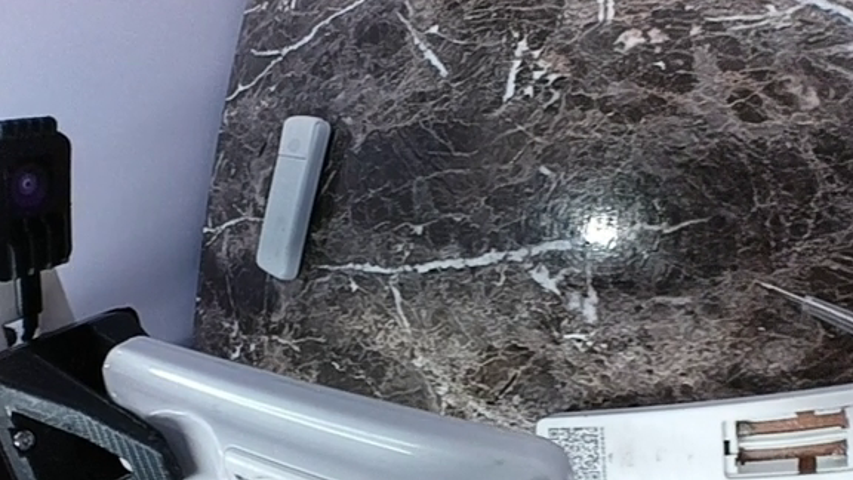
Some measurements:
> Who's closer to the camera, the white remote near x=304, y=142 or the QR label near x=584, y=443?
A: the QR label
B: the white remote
A
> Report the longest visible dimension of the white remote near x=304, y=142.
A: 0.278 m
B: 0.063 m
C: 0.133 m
C
